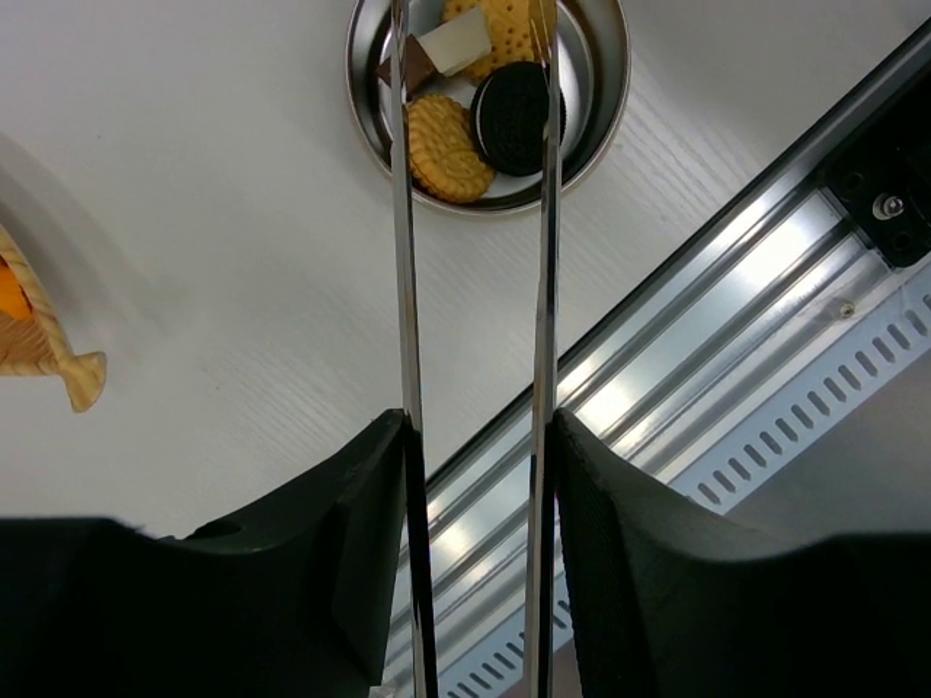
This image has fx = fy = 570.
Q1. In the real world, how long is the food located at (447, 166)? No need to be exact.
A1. I make the food located at (447, 166) about 0.05 metres.

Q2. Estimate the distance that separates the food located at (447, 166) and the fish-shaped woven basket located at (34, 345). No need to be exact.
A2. Around 0.21 metres.

